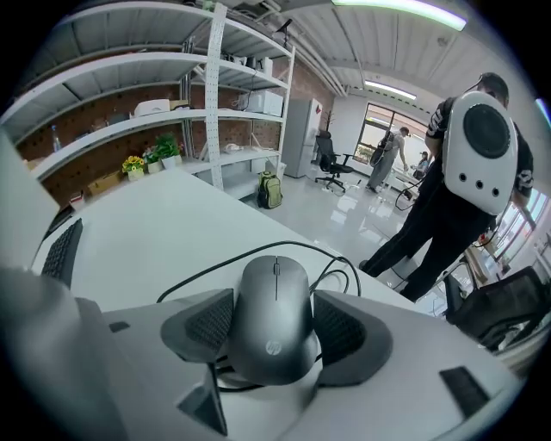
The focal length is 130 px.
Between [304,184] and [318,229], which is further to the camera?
[304,184]

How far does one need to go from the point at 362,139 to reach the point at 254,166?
4341 mm

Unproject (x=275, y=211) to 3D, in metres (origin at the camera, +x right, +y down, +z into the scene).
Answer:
(0.018, -0.149, 1.657)

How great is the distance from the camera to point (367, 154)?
3.849 metres

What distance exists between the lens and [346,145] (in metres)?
3.826

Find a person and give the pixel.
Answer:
[444, 221]

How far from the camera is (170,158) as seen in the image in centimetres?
79.4

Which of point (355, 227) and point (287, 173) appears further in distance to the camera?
point (287, 173)

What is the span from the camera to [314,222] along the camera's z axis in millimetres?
1535

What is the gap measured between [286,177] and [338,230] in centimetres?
161.1

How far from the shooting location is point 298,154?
2.244 metres

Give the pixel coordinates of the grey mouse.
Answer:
(275,345)

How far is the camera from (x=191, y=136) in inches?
45.11

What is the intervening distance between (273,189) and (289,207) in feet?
1.164

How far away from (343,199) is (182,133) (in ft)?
8.173

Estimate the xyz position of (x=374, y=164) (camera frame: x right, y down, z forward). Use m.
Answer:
(2.331, -1.365, 2.475)

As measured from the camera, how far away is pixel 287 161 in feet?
7.920

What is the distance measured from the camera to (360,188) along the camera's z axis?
267.5 cm

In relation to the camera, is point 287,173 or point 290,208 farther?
point 287,173
